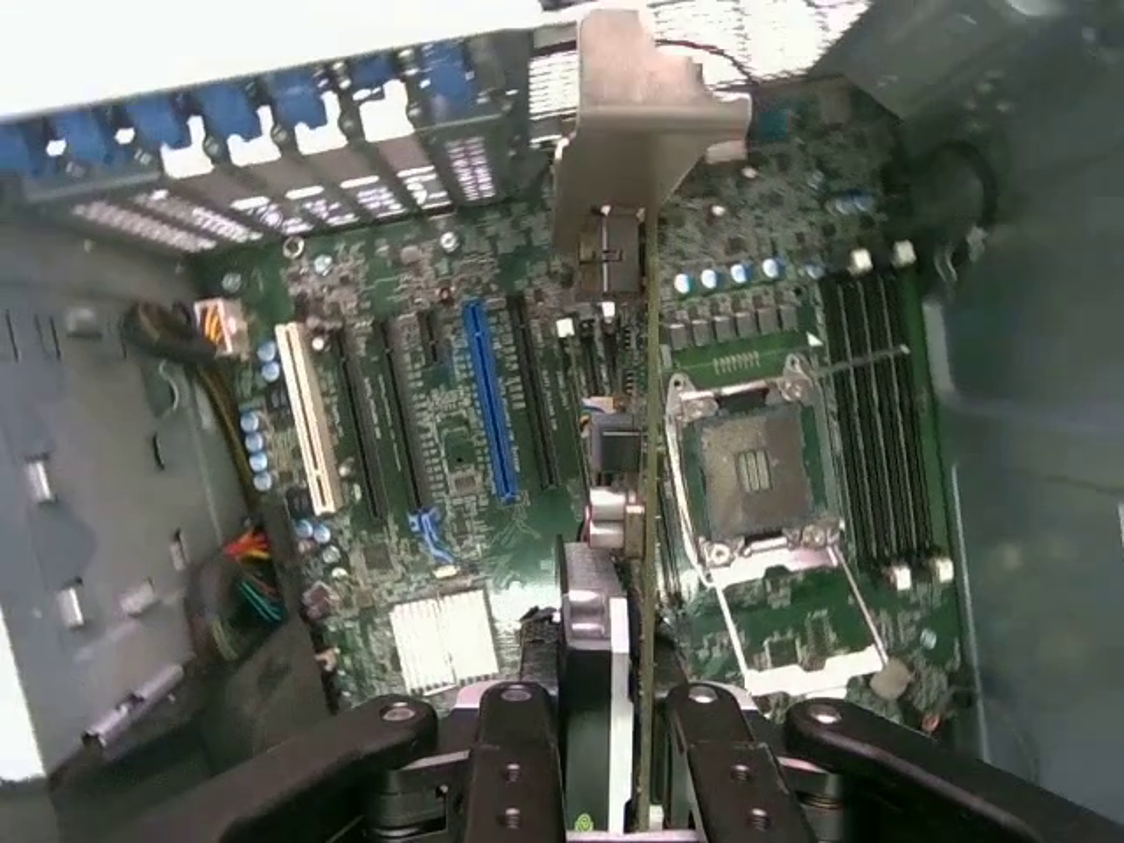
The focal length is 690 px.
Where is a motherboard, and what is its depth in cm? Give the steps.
Location: (427, 369)
Opposite edges: (300, 559), (928, 390)
Span in the image = sqrt((928 - 300)^2 + (559 - 390)^2) = 650 px
Actual span ≈ 30.4 cm
Depth = focal length * actual span / span in the image = 690 * 30.4 / 650 = 32.3 cm
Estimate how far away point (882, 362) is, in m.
0.322
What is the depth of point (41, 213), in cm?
21.4
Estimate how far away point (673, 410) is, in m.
0.321
